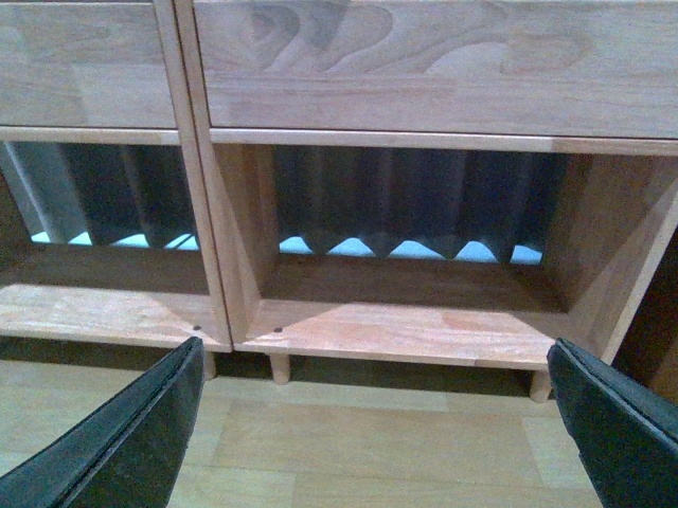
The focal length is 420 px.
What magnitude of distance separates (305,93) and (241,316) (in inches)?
15.65

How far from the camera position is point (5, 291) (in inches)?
33.24

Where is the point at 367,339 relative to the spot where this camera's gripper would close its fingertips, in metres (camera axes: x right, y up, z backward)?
(0.040, -0.117, -0.635)

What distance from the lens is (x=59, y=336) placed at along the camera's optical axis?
2.448ft

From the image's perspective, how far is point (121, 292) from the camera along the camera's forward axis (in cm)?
83.6

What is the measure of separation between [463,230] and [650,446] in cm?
84.0

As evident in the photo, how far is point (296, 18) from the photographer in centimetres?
42.6

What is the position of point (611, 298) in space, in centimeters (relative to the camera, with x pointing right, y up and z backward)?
(40.2, -5.9, -61.6)

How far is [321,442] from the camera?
0.690 metres

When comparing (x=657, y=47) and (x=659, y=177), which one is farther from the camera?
(x=659, y=177)

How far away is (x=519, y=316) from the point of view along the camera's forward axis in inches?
29.96

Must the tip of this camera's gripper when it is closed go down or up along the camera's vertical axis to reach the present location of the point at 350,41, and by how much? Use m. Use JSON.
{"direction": "up", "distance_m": 0.247}

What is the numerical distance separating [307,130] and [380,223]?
0.428 m

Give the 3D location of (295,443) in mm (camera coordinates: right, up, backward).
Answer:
(-73, -303, -689)

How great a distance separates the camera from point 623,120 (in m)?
0.451

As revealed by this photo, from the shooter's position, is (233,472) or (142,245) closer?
(233,472)

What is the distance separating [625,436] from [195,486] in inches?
27.28

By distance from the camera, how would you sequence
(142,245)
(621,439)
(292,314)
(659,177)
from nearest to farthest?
(621,439), (659,177), (292,314), (142,245)

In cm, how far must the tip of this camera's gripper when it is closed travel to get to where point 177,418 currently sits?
4.5

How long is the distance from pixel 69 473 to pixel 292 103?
0.460 m

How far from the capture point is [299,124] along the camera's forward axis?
48.5cm

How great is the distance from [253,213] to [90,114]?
0.275 meters

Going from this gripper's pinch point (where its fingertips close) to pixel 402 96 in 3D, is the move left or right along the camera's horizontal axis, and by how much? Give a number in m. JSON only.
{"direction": "right", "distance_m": 0.060}

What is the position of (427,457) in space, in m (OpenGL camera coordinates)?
(0.140, -0.317, -0.667)

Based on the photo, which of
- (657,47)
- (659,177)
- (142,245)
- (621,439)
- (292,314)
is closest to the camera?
(621,439)

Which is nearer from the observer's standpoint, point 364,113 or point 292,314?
point 364,113

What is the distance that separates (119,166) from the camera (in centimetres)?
87.7
